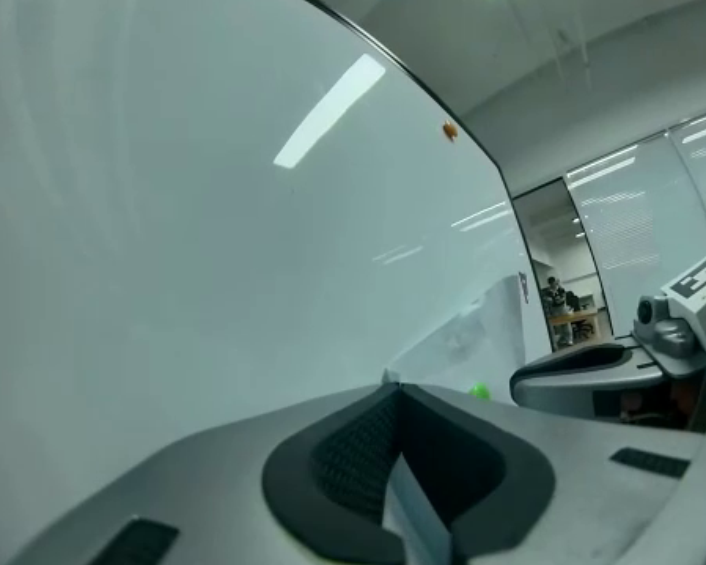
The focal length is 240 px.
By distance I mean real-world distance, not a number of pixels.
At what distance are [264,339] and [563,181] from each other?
2.762 m

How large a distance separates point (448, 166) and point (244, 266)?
0.860 ft

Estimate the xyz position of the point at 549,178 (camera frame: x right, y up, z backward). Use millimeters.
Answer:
(1879, 1022, -1687)

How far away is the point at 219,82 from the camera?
9.2cm

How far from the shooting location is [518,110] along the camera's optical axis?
1751mm

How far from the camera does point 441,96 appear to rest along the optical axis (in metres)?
1.935

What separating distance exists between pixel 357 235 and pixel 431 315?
0.073 m

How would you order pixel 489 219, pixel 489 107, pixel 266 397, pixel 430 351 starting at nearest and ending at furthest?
1. pixel 266 397
2. pixel 430 351
3. pixel 489 219
4. pixel 489 107

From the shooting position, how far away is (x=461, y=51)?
1.388 m

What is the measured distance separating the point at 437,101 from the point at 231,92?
0.356 metres

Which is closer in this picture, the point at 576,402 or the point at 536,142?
the point at 576,402

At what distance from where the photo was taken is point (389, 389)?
100mm

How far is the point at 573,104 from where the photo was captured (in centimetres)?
130.8

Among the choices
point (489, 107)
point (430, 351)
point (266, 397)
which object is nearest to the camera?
point (266, 397)

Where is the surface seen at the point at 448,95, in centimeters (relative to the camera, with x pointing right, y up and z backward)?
(91.3, 194.9, -189.7)

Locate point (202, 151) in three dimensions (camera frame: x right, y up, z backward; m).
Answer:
(-0.063, 0.051, -0.084)

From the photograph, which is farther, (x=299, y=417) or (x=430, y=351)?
(x=430, y=351)

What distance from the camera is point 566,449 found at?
0.134 feet

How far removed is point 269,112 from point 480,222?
10.38 inches

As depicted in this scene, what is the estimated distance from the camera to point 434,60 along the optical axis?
151.8 centimetres

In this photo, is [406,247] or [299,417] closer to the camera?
[299,417]

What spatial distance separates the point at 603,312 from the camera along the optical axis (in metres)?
1.547

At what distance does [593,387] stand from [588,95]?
2939mm
